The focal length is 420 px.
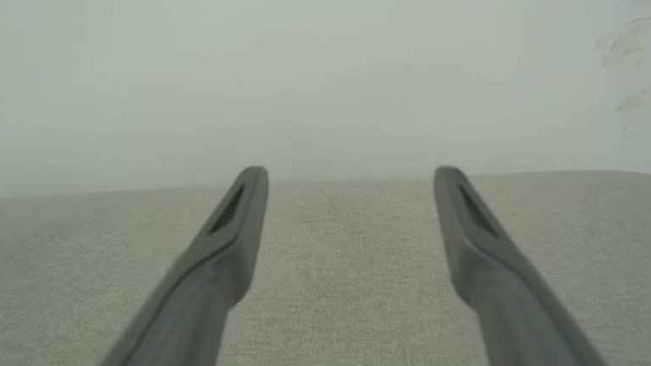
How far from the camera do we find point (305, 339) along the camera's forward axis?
0.29 metres

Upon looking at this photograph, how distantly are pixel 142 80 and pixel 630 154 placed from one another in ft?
2.56

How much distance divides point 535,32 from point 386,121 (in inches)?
9.69

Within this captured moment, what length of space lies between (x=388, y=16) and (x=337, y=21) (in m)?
0.07

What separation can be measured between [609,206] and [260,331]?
35.1 centimetres

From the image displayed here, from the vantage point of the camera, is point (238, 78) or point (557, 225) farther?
point (238, 78)

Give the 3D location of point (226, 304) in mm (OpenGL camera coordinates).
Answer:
(-19, -24, -84)

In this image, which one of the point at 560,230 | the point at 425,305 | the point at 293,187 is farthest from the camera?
the point at 293,187

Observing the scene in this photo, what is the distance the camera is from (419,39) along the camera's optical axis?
580mm

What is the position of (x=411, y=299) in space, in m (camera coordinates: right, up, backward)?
(0.064, -0.086, -0.307)

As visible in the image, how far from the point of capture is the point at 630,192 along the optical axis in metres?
0.42

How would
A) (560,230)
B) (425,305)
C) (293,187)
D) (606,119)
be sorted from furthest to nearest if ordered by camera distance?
1. (606,119)
2. (293,187)
3. (560,230)
4. (425,305)

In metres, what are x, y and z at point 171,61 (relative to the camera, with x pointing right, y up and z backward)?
(-0.234, 0.186, -0.636)

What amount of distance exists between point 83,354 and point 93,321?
3.2 centimetres

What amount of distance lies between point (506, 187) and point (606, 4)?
32.1 centimetres

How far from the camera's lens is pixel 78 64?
0.66 meters

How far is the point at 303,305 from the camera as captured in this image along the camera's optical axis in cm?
31.4

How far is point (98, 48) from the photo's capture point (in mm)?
641

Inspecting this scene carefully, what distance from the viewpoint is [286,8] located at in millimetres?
581

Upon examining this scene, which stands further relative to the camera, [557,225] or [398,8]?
[398,8]

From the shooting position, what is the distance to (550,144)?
630mm

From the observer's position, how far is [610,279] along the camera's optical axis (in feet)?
1.01

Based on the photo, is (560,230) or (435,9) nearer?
(560,230)
